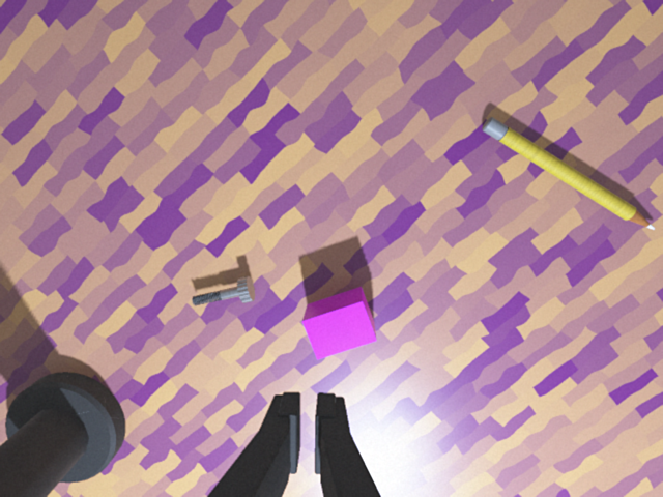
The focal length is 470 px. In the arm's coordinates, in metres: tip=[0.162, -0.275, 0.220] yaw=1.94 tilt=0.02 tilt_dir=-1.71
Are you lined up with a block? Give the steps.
Block: pixel (339, 323)
Going straight down, the gripper lands at: (330, 279)
Gap right in the image ~ 0.008 m
Gap up in the image ~ -0.021 m
Image right, in the arm's axes = (cos(yaw), sin(yaw)) = (cos(1.94), sin(1.94)) = (-0.361, 0.933)
Image up, in the arm's axes = (-sin(yaw), cos(yaw)) = (-0.933, -0.361)
Move = gap right * image right + gap up * image up = 0.008 * (-0.361, 0.933) + (-0.021) * (-0.933, -0.361) = (0.017, 0.015) m
New position = tip + move = (0.162, -0.275) + (0.017, 0.015) = (0.179, -0.260) m
Distance to move = sqrt(0.017**2 + 0.015**2) = 0.023 m
Lined up (within 0.02 m)? 0.023 >= 0.02, so no
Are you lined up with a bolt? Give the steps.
Bolt: pixel (228, 293)
Going straight down, the gripper lands at: (330, 279)
Gap right in the image ~ -0.075 m
Gap up in the image ~ -0.010 m
Image right, in the arm's axes = (cos(yaw), sin(yaw)) = (cos(1.94), sin(1.94)) = (-0.361, 0.933)
Image up, in the arm's axes = (-sin(yaw), cos(yaw)) = (-0.933, -0.361)
Move = gap right * image right + gap up * image up = -0.075 * (-0.361, 0.933) + (-0.010) * (-0.933, -0.361) = (0.036, -0.066) m
New position = tip + move = (0.162, -0.275) + (0.036, -0.066) = (0.198, -0.341) m
Distance to move = sqrt(0.036**2 + (-0.066)**2) = 0.075 m
Lined up (within 0.02 m)? 0.075 >= 0.02, so no
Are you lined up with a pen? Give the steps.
Pen: pixel (564, 171)
Going straight down, the gripper lands at: (330, 279)
Gap right in the image ~ 0.159 m
Gap up in the image ~ 0.085 m
Image right, in the arm's axes = (cos(yaw), sin(yaw)) = (cos(1.94), sin(1.94)) = (-0.361, 0.933)
Image up, in the arm's axes = (-sin(yaw), cos(yaw)) = (-0.933, -0.361)
Move = gap right * image right + gap up * image up = 0.159 * (-0.361, 0.933) + 0.085 * (-0.933, -0.361) = (-0.137, 0.118) m
New position = tip + move = (0.162, -0.275) + (-0.137, 0.118) = (0.025, -0.157) m
Distance to move = sqrt((-0.137)**2 + 0.118**2) = 0.181 m
Lined up (within 0.02 m)? 0.181 >= 0.02, so no
